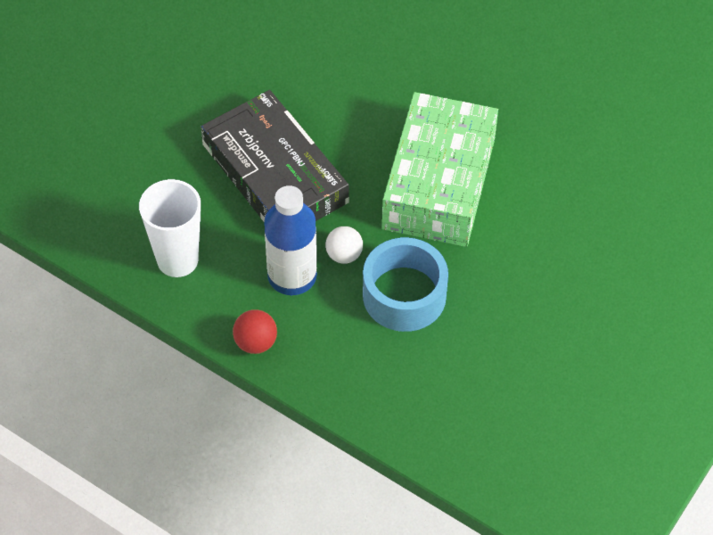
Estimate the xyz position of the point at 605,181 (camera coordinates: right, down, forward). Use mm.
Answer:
(297, -103, 2143)

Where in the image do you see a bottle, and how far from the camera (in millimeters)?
[290, 242], 1962 millimeters

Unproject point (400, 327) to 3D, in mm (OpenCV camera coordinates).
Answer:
(50, 68, 2023)

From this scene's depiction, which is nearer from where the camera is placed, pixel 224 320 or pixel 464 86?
pixel 224 320

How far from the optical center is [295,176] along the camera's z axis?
209.6 cm

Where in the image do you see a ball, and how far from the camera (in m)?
(255, 332), 1.975 m

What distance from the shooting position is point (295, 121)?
7.015 feet

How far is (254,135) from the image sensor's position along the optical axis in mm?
2127

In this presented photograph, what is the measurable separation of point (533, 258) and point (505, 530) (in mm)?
346

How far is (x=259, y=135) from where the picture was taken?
6.976 feet

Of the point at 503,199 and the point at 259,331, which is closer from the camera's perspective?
the point at 259,331

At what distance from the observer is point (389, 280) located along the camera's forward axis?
2066mm

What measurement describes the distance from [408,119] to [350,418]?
37.3cm

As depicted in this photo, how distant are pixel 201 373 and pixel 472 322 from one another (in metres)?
1.024

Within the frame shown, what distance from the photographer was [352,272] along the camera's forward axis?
6.797ft

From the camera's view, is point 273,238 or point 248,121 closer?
point 273,238

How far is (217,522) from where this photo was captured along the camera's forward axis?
2.834 metres

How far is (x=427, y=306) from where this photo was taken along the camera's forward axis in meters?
1.995

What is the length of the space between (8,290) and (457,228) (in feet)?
4.026
